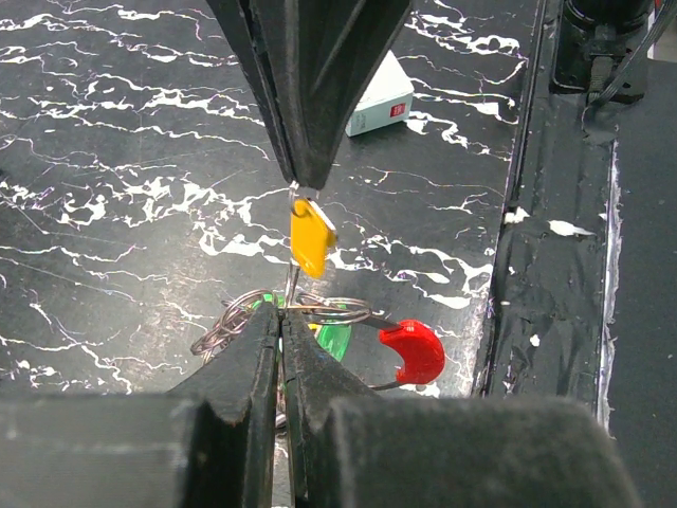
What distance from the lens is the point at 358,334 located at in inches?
12.40

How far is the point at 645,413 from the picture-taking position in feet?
0.952

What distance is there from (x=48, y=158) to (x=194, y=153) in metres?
0.142

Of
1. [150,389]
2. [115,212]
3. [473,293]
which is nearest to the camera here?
[150,389]

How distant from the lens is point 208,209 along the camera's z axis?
363mm

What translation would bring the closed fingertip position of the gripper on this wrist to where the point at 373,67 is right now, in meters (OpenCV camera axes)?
(0.032, -0.088, 0.024)

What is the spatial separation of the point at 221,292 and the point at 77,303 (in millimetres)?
113

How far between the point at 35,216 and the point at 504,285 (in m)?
0.380

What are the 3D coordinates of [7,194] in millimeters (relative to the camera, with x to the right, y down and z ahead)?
(-296, -54, 377)

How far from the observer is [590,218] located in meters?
0.353

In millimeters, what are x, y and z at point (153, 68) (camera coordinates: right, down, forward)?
(-185, -186, 440)

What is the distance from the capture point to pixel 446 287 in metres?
0.329

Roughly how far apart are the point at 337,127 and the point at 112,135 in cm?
31.3

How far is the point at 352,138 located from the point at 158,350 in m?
0.231

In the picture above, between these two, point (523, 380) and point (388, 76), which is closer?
point (523, 380)

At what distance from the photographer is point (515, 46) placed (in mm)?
431

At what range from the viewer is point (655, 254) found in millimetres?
336

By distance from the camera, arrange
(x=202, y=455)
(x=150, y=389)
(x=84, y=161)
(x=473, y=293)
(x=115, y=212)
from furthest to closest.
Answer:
(x=84, y=161), (x=115, y=212), (x=473, y=293), (x=150, y=389), (x=202, y=455)

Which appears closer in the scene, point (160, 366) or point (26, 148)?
point (160, 366)

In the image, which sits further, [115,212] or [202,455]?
[115,212]

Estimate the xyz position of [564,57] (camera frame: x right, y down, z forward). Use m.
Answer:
(0.193, -0.169, 0.416)

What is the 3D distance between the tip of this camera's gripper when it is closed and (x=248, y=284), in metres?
0.192

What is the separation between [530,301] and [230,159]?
25.7 cm

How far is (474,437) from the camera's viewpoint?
32 millimetres

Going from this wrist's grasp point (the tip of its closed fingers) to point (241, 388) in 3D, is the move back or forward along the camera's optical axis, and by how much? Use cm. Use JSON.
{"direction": "back", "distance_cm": 7.0}

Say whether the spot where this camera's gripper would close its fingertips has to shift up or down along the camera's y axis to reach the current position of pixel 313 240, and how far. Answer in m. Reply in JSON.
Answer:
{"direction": "up", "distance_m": 0.025}

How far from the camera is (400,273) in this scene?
33.5 centimetres
